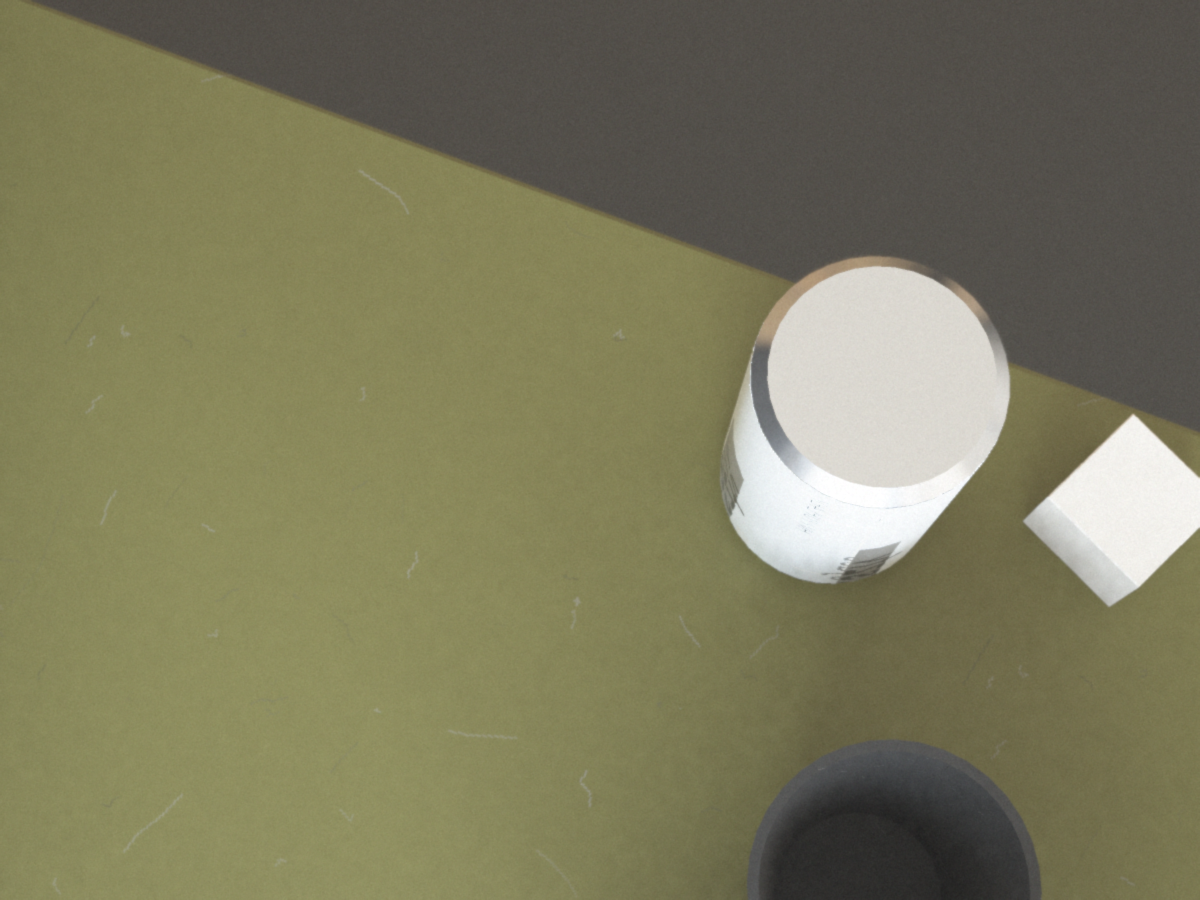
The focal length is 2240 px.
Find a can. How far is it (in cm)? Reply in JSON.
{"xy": [860, 417], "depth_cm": 56.1}
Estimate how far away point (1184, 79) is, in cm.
148.2
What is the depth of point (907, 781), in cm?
61.5
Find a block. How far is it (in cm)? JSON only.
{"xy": [1120, 511], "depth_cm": 64.4}
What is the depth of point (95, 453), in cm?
68.1
